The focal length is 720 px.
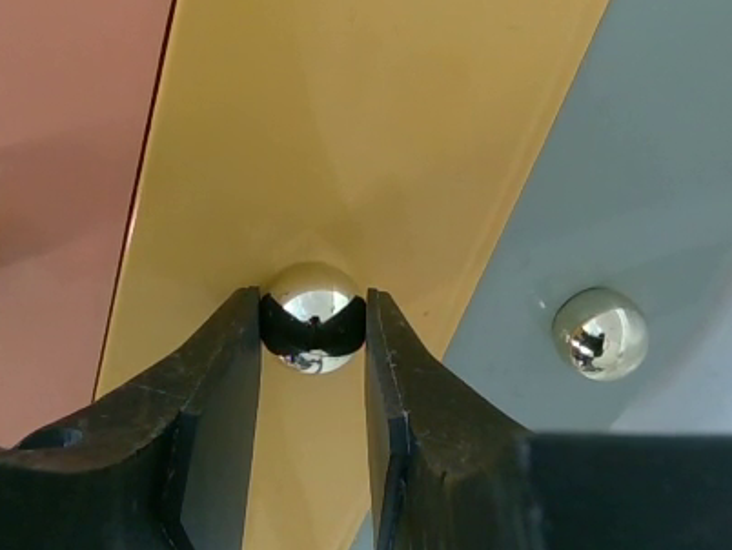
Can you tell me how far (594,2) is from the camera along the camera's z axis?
0.427 feet

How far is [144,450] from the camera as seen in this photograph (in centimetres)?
6.7

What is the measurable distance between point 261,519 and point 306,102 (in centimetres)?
11.3

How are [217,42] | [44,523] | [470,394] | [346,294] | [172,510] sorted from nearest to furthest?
[44,523], [172,510], [470,394], [217,42], [346,294]

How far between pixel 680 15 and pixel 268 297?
98 mm

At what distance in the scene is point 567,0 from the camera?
12.8cm

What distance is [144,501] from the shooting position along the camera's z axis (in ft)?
0.204

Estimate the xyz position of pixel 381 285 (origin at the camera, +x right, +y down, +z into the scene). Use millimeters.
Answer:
(3, 2, 154)

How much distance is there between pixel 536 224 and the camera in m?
0.157

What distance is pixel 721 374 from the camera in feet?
0.705

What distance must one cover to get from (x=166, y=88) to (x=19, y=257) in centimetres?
4.2

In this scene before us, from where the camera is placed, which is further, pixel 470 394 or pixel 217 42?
pixel 217 42

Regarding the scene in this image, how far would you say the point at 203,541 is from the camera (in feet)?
0.284

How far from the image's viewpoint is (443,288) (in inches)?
6.26

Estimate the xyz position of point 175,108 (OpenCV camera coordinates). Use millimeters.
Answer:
(-33, -29, 121)

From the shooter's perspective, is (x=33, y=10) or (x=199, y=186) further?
(x=199, y=186)

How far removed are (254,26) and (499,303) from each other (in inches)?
3.37
